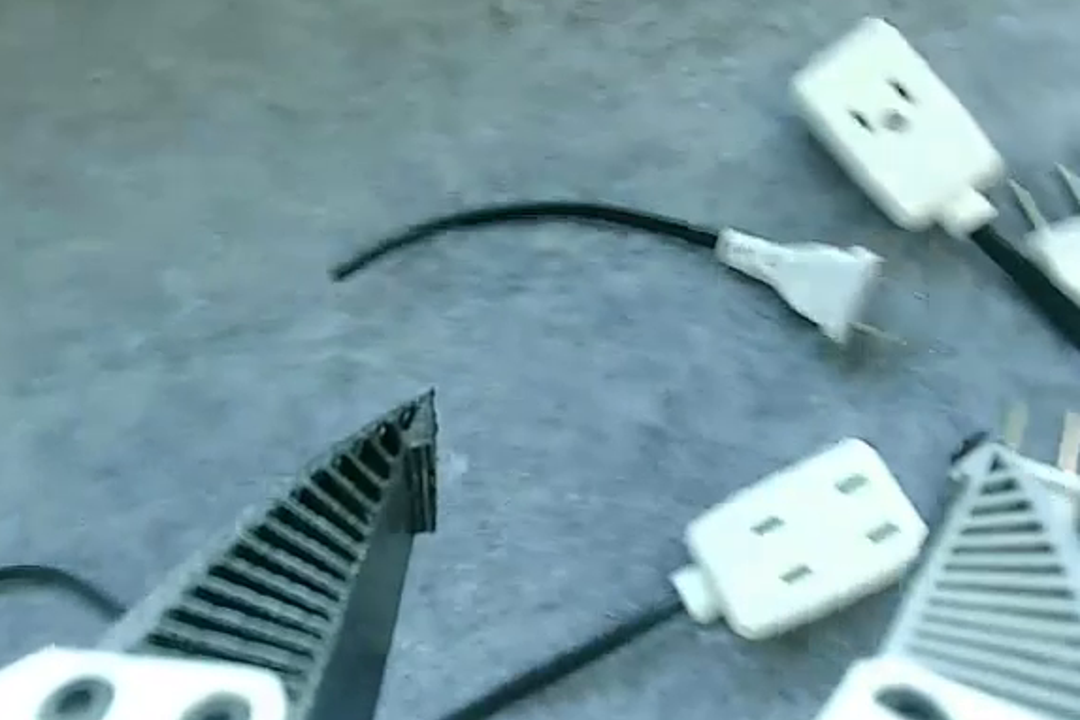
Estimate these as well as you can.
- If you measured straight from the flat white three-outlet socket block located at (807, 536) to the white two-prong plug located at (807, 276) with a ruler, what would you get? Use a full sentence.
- The Euclidean distance from the flat white three-outlet socket block to the white two-prong plug measures 0.072 m.
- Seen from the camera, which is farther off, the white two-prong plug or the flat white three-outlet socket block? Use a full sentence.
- Of the pair the white two-prong plug and the flat white three-outlet socket block, the one farther out is the white two-prong plug.
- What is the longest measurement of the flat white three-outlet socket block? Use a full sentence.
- Lengthwise, the flat white three-outlet socket block comes in at around 0.056 m.
